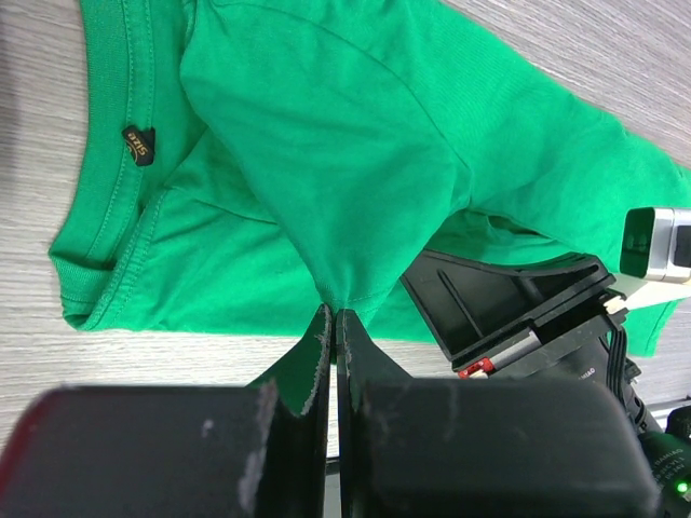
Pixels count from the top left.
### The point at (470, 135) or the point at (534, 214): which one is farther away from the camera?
the point at (534, 214)

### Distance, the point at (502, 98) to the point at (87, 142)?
9.5in

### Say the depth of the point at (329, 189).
8.9in

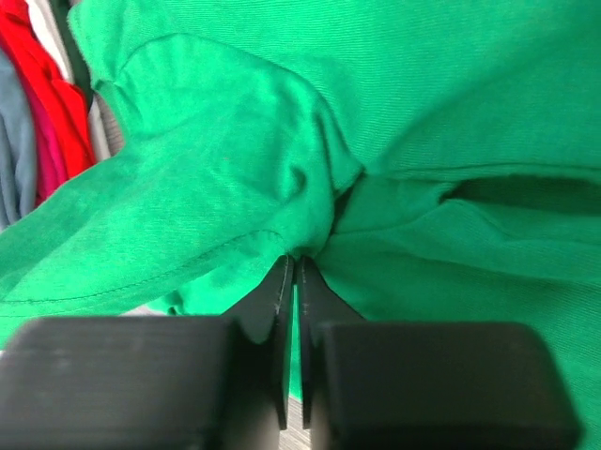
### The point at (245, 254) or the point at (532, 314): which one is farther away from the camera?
the point at (245, 254)

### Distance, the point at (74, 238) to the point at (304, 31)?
4.4in

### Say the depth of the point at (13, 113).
10.2in

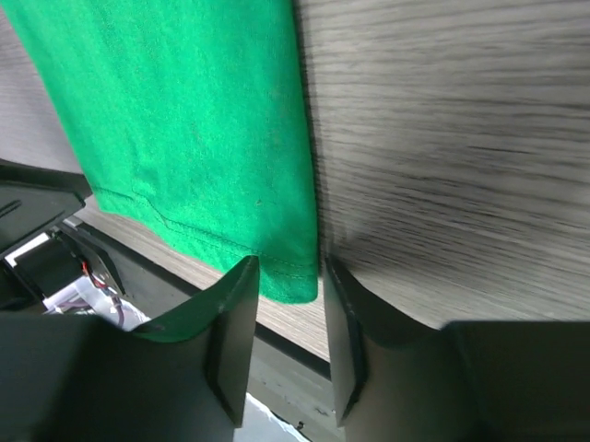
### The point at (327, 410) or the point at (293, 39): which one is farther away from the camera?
the point at (327, 410)

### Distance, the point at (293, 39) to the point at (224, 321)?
3.1in

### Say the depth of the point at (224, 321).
3.1in

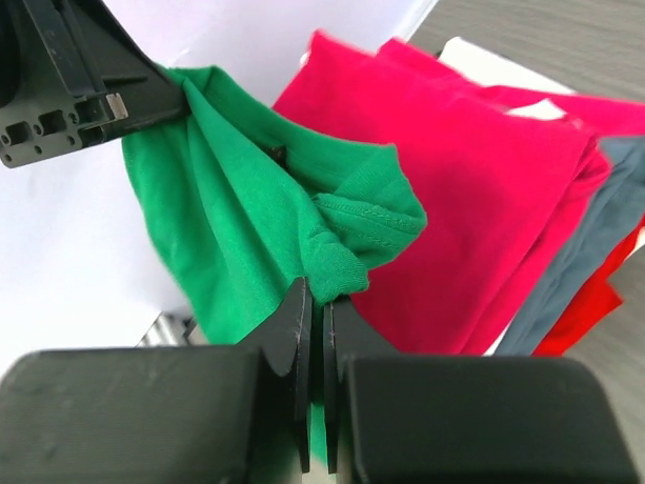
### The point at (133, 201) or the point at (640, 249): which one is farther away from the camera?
the point at (133, 201)

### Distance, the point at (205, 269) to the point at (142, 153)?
2.8in

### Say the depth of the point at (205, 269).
8.9in

